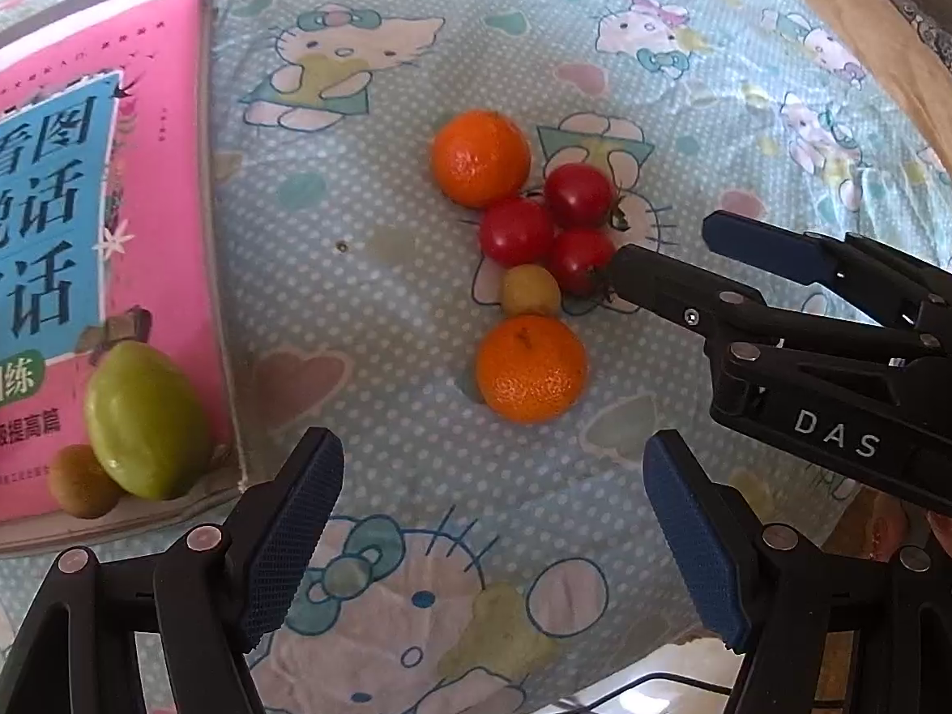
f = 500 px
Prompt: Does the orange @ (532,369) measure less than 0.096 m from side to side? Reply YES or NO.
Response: YES

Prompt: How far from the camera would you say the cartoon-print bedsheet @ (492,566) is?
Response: 0.15 m

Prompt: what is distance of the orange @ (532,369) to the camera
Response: 0.16 m

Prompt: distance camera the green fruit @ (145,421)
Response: 0.11 m

